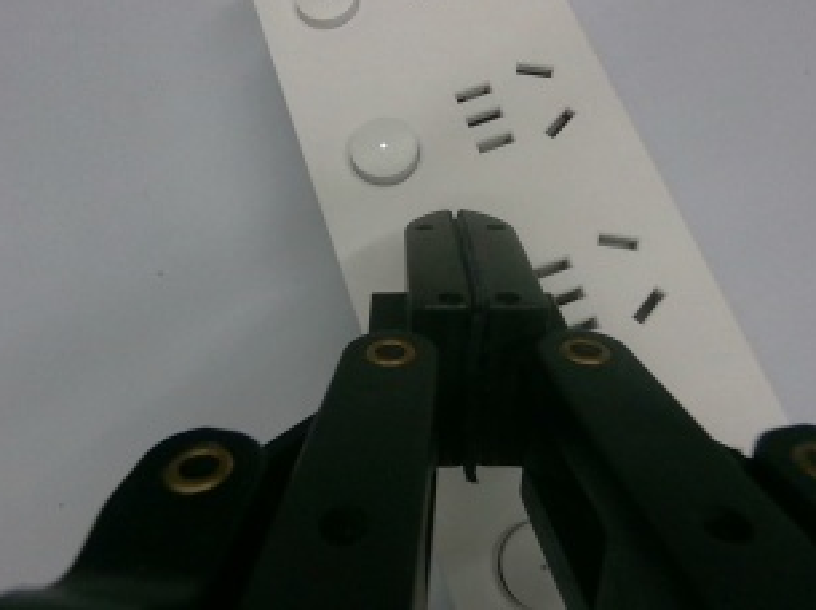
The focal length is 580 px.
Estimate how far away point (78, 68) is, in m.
0.173
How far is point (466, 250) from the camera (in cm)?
9.6
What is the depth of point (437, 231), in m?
0.102
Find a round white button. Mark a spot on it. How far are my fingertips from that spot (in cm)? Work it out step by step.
Where the fingertips would meet: at (440, 264), depth: about 10.8 cm
Round white button: at (322, 14), depth: about 13.4 cm
Ahead = object depth - fingertip depth = 13.4 - 10.8 = 2.6 cm
Right of the fingertips: about -2.6 cm
Down from the fingertips: about -5.9 cm
Total distance = sqrt(ahead^2 + right^2 + down^2) = sqrt(2.6^2 + (-2.6)^2 + (-5.9)^2) = 7.0 cm
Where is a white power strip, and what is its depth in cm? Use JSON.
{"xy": [456, 108], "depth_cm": 12.7}
